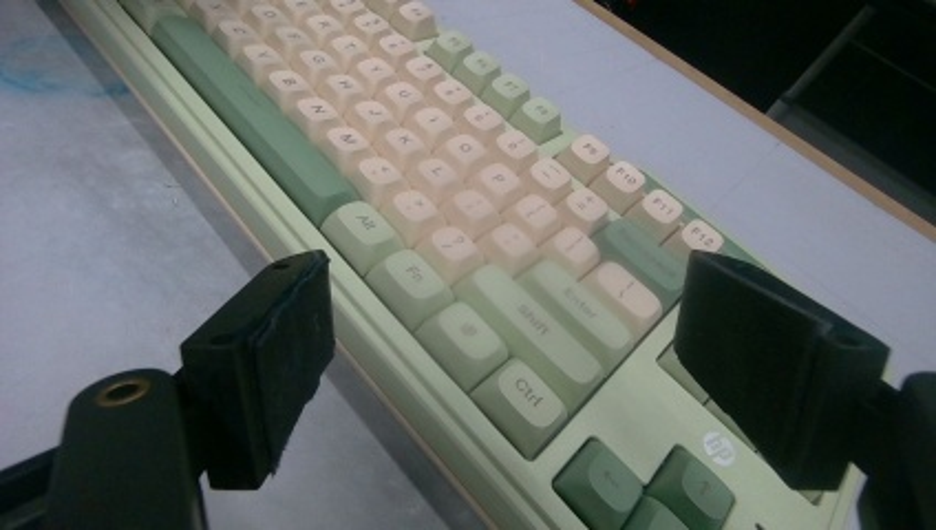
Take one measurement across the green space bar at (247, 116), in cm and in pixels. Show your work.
Real span ≈ 1.6 cm
Endpoints: (234, 129), (267, 99)
Apparent span = √((267 - 234)² + (129 - 99)²) = 45 px
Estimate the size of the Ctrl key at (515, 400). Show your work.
Real span ≈ 2.2 cm
Endpoints: (490, 375), (550, 436)
Apparent span = √((550 - 490)² + (436 - 375)²) = 86 px
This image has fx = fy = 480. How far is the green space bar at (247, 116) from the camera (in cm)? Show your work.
Depth = focal length · real span / apparent span = 480 · 1.6 / 45 = 17.1 cm
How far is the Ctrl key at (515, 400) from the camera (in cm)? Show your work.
Depth = focal length · real span / apparent span = 480 · 2.2 / 86 = 12.3 cm
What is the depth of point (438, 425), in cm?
12.7
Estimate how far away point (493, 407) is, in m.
0.13
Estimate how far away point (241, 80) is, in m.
0.18
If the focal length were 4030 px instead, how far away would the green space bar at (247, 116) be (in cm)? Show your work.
Depth = focal length · real span / apparent span = 4030 · 1.6 / 45 = 143.3 cm
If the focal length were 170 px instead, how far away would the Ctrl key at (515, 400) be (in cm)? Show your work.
Depth = focal length · real span / apparent span = 170 · 2.2 / 86 = 4.3 cm
